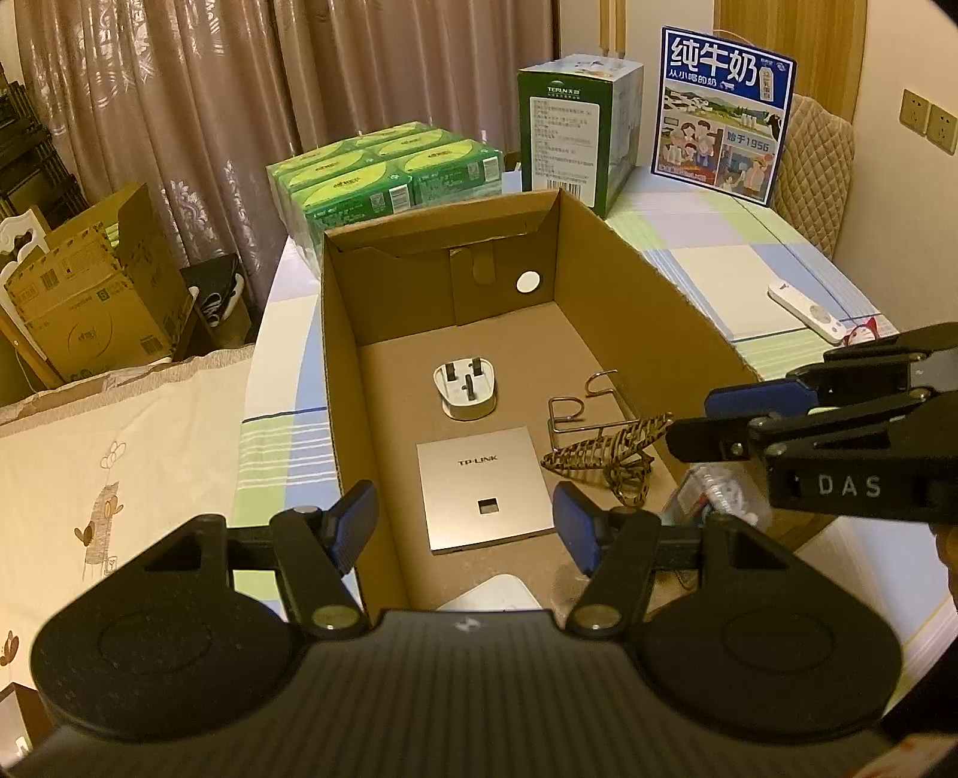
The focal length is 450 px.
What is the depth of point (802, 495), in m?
0.098
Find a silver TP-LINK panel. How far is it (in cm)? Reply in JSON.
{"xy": [479, 485], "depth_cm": 30.4}
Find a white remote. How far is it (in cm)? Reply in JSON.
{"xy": [808, 312], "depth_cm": 40.5}
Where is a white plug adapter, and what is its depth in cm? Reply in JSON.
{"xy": [466, 394], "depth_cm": 34.8}
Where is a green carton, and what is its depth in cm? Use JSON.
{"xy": [569, 131], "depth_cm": 49.9}
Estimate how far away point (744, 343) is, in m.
0.398
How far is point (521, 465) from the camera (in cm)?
31.4
